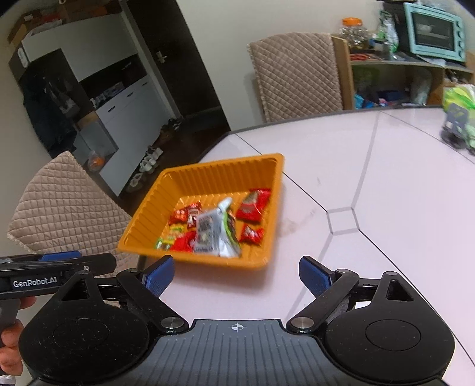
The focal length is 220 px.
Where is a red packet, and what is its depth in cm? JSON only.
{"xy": [251, 208], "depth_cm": 37.1}
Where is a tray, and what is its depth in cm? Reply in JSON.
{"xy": [208, 183], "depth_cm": 45.5}
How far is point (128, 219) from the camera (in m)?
0.966
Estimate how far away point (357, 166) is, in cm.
39.4
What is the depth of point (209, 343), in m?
0.050
